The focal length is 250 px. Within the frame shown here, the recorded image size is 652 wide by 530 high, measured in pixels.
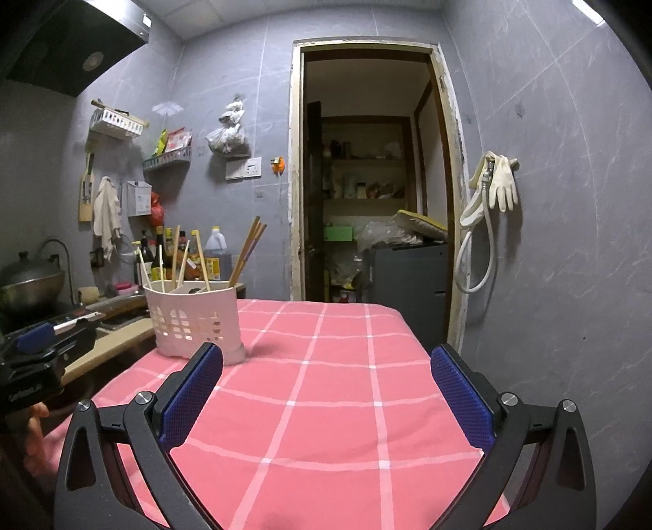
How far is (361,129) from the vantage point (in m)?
2.138

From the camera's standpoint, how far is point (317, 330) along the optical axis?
0.514 meters

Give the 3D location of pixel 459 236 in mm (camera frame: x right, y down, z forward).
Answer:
(584, -155, 956)

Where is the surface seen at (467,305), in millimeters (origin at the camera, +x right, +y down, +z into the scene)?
(628, 143, 963)

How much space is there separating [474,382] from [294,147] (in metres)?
1.085

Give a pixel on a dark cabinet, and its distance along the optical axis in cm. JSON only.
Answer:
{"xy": [407, 285], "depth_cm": 136.1}

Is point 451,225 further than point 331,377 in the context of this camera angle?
Yes

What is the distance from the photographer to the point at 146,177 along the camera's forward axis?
97.9 centimetres

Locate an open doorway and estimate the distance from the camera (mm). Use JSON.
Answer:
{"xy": [366, 183], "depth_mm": 2221}

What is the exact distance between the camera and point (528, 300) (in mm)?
618

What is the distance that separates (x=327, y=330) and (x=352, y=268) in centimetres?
178.3

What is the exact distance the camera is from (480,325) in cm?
95.6

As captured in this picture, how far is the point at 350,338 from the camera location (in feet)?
1.554

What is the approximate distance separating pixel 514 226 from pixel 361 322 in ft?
2.235

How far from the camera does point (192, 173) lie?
102.9 cm

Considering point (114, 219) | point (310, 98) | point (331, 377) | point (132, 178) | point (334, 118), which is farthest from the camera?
point (334, 118)

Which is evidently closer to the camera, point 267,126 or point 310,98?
point 267,126

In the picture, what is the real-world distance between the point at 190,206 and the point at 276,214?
1.477ft

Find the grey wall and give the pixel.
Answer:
(549, 244)

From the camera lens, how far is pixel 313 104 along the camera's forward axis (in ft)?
5.544
